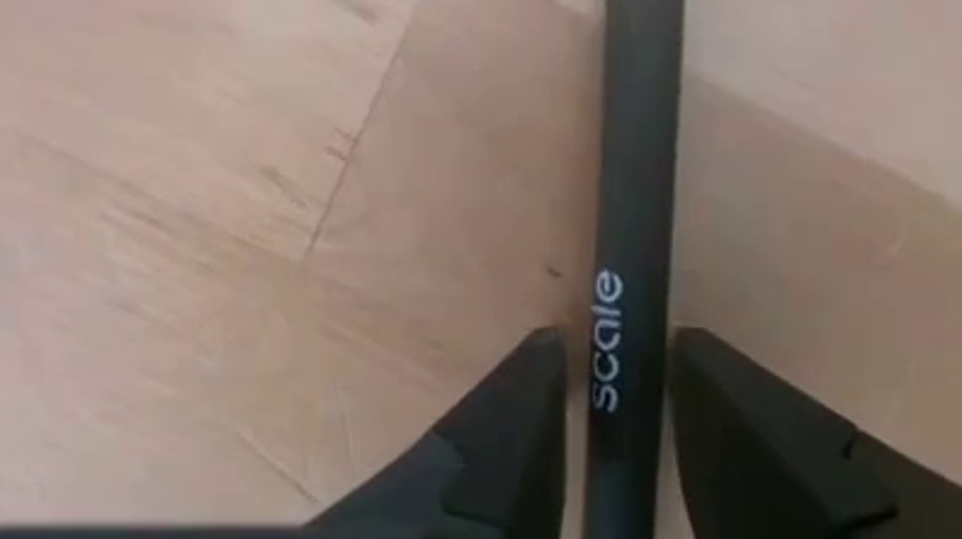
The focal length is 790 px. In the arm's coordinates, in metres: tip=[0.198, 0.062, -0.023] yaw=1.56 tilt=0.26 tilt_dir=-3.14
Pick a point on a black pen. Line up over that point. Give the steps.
Black pen: at (630, 168)
Where the gripper would land: (632, 371)
Error right in the image ≈ -0.001 m
Error up in the image ≈ 0.028 m
Image right, in the arm's axes = (cos(yaw), sin(yaw)) = (cos(1.56), sin(1.56)) = (0.011, 1.000)
Image up, in the arm's axes = (-sin(yaw), cos(yaw)) = (-1.000, 0.011)
Move = error right * image right + error up * image up = -0.001 * (0.011, 1.000) + 0.028 * (-1.000, 0.011) = (-0.028, -0.001) m
New position = tip + move = (0.198, 0.062) + (-0.028, -0.001) = (0.170, 0.061) m
Length of the move = sqrt((-0.028)^2 + (-0.001)^2) = 0.028 m
Lined up before moving (within 0.02 m)? 0.028 >= 0.02, so no
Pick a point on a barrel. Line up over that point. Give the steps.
Barrel: at (606, 343)
Where the gripper would land: (632, 371)
Error right in the image ≈ -0.004 m
Error up in the image ≈ 0.007 m
Image right, in the arm's axes = (cos(yaw), sin(yaw)) = (cos(1.56), sin(1.56)) = (0.011, 1.000)
Image up, in the arm's axes = (-sin(yaw), cos(yaw)) = (-1.000, 0.011)
Move = error right * image right + error up * image up = -0.004 * (0.011, 1.000) + 0.007 * (-1.000, 0.011) = (-0.007, -0.004) m
New position = tip + move = (0.198, 0.062) + (-0.007, -0.004) = (0.191, 0.058) m
Length of the move = sqrt((-0.007)^2 + (-0.004)^2) = 0.008 m
Lined up before moving (within 0.02 m)? 0.008 < 0.02, so yes
